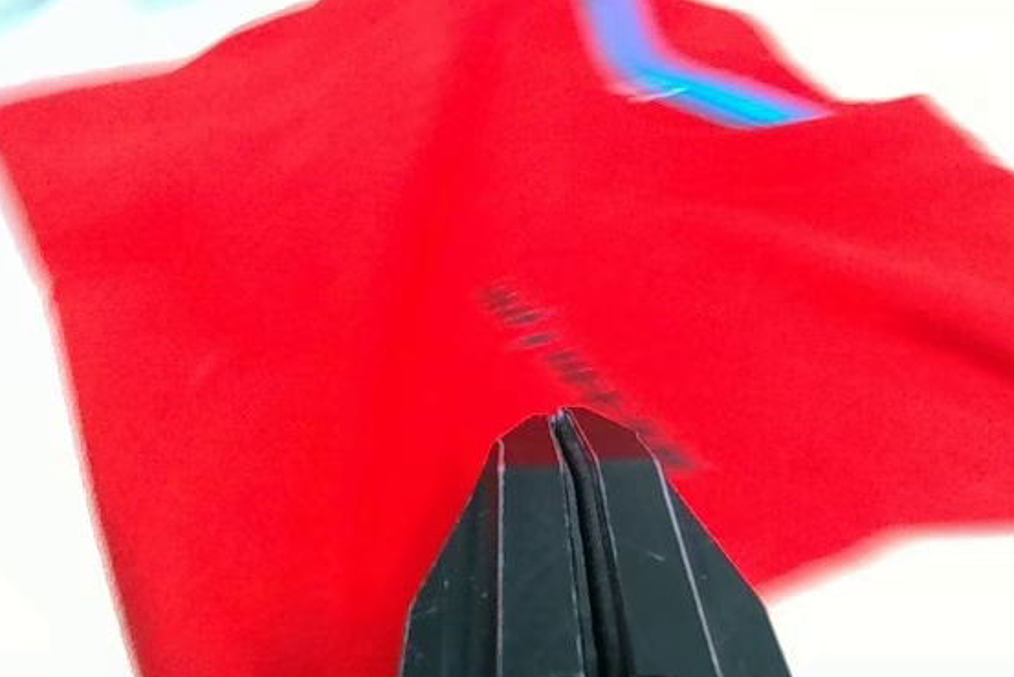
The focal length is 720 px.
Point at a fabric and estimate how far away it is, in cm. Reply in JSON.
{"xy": [895, 393], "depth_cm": 12.4}
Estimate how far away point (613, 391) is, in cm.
12.3
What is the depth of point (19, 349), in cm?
15.9
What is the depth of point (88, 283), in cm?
15.8
